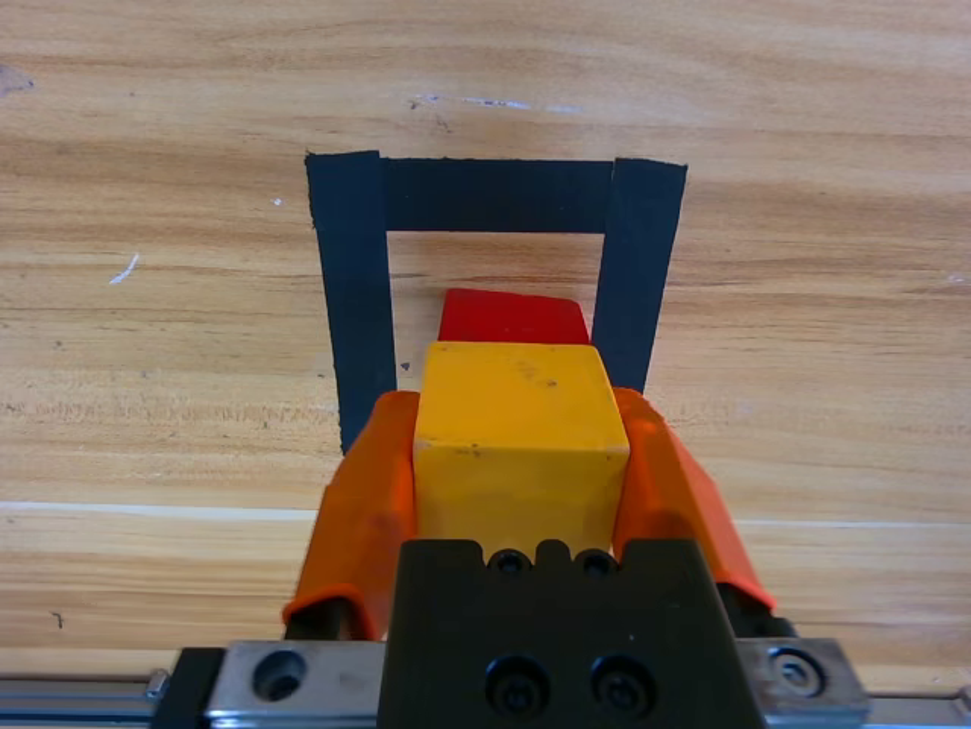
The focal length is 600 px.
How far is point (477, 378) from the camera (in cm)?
12.9
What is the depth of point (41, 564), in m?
0.244
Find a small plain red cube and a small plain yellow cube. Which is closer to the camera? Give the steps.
Small plain red cube: pixel (515, 318), depth ≈ 16.9 cm
Small plain yellow cube: pixel (519, 430), depth ≈ 11.7 cm
Compare the depths: 11.7 < 16.9
Answer: small plain yellow cube
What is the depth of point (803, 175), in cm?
16.0
